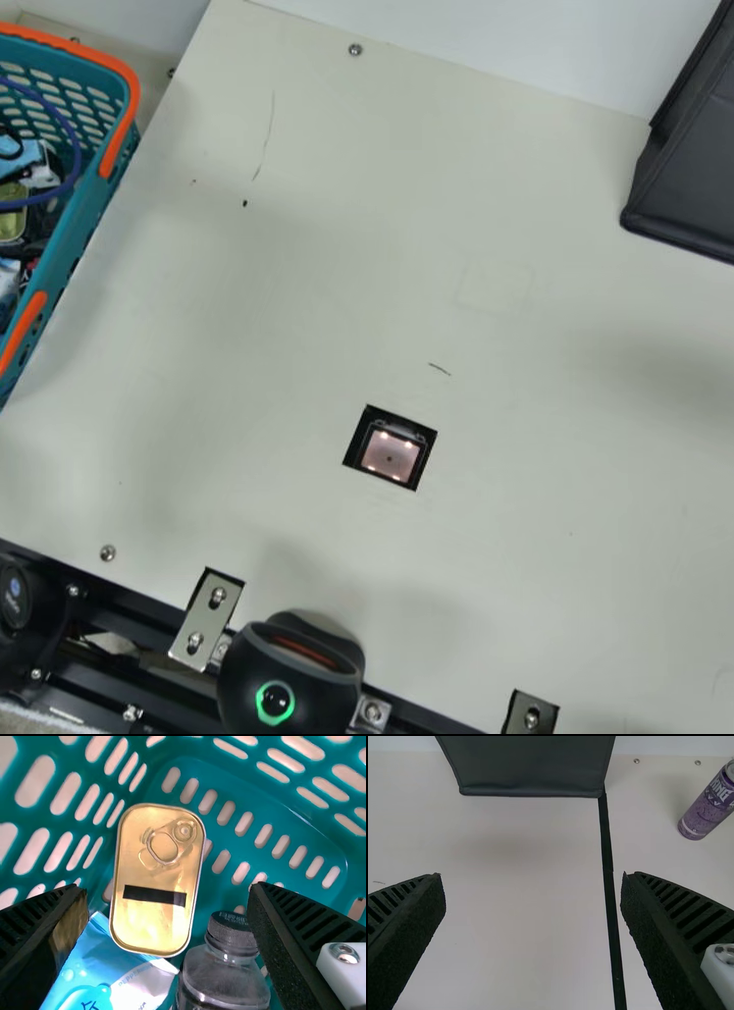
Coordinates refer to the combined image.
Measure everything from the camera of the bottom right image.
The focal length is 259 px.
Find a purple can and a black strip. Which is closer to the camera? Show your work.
Purple can: at (719, 801), depth ~ 39.6 cm
Black strip: at (609, 884), depth ~ 46.1 cm
Depths: 39.6 < 46.1
Closer: purple can
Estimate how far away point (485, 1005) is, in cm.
37.9
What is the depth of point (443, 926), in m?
0.427
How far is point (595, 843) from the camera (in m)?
0.496
